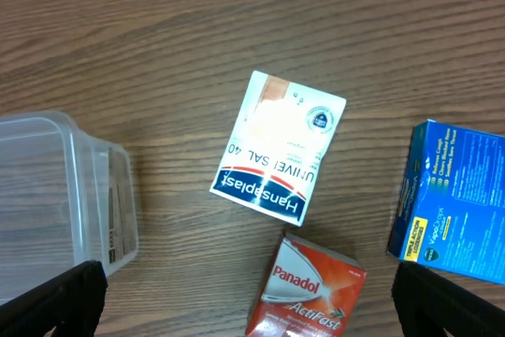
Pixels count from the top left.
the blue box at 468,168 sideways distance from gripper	Right: 17 centimetres.
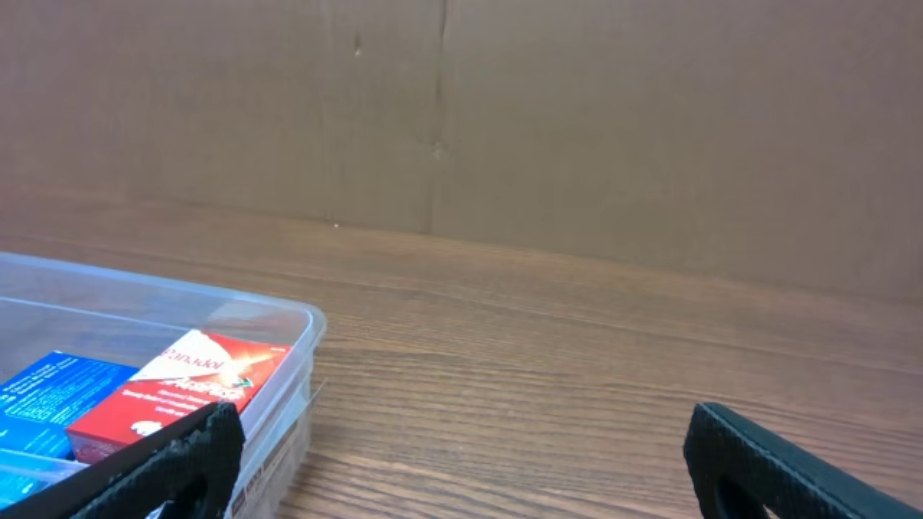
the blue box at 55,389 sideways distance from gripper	Left: 25 centimetres.
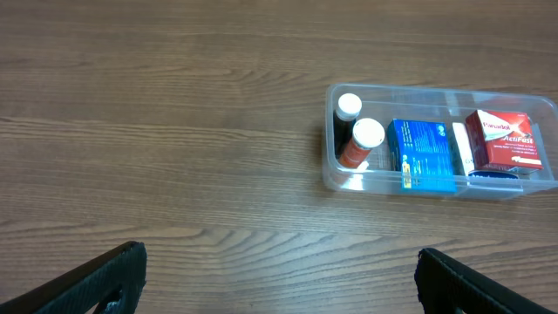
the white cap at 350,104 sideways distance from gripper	Right: 8 centimetres.
